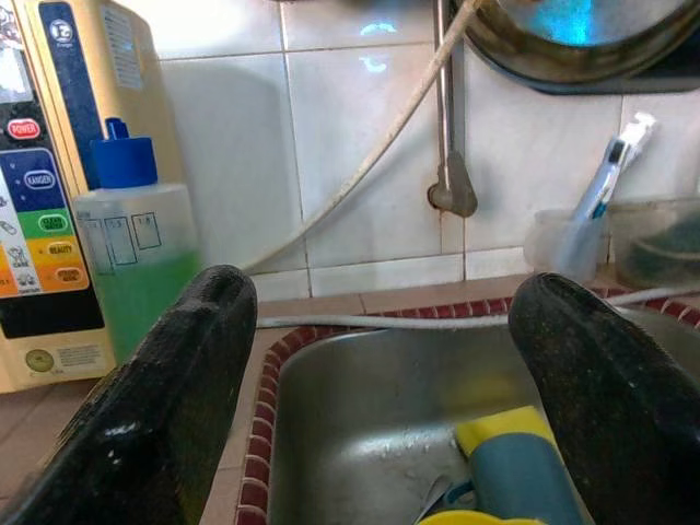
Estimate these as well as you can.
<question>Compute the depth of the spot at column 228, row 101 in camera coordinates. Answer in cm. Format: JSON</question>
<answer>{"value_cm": 45.6}</answer>
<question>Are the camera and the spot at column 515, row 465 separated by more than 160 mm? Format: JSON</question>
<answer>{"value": true}</answer>
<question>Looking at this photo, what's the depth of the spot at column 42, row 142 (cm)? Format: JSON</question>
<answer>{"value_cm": 27.9}</answer>
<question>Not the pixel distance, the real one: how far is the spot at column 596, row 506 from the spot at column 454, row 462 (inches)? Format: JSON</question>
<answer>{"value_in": 16.5}</answer>
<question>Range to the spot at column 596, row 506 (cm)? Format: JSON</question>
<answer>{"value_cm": 7.3}</answer>
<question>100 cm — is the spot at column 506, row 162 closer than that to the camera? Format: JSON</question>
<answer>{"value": true}</answer>
